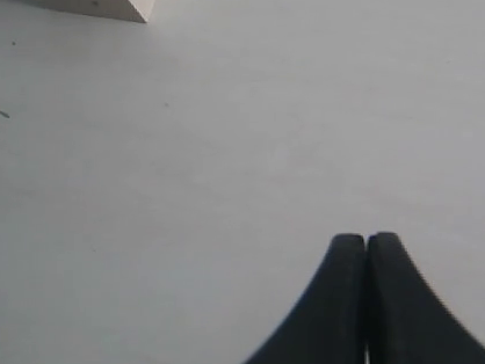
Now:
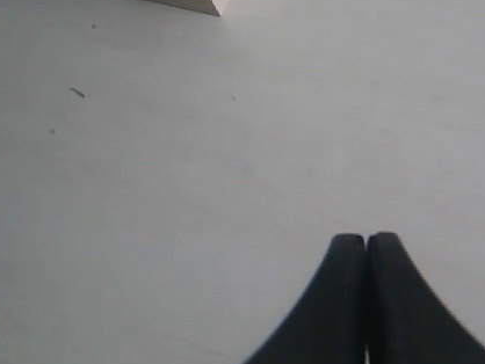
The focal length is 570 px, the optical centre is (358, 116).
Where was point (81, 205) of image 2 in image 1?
[14, 229]
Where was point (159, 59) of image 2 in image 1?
[85, 72]
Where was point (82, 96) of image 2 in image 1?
[7, 116]
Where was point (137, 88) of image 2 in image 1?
[64, 104]
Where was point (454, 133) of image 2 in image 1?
[390, 122]
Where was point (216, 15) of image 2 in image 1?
[142, 22]
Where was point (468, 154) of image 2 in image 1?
[405, 141]
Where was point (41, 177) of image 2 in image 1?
out of view
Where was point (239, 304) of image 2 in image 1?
[186, 313]
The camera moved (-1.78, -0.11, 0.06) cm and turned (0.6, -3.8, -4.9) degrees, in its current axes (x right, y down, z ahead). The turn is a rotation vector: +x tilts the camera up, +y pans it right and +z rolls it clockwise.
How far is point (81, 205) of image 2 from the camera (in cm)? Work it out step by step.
In image 1: (14, 229)
Lens distortion: small
Corrected for the turn = (14, 229) rotated by (-0.6, 3.8, 4.9) degrees = (55, 204)
Shift in x = 55 - 81 = -26 px
Pixels from centre = 55 - 358 = -303 px
Depth = (focal length · move right - pixels from centre · move ahead) / shift = (570 · (-1.78) - (-303) · 0.06) / (-26) = (-1014.6 - (-18.18)) / (-26) = -996.42 / (-26) = 38.3 cm
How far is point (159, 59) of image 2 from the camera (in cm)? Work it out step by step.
In image 1: (85, 72)
Lens distortion: small
Corrected for the turn = (85, 72) rotated by (-0.6, 3.8, 4.9) degrees = (135, 58)
Shift in x = 135 - 159 = -24 px
Pixels from centre = 135 - 358 = -223 px
Depth = (focal length · move right - pixels from centre · move ahead) / shift = (570 · (-1.78) - (-223) · 0.06) / (-24) = (-1014.6 - (-13.38)) / (-24) = -1001.22 / (-24) = 41.7 cm
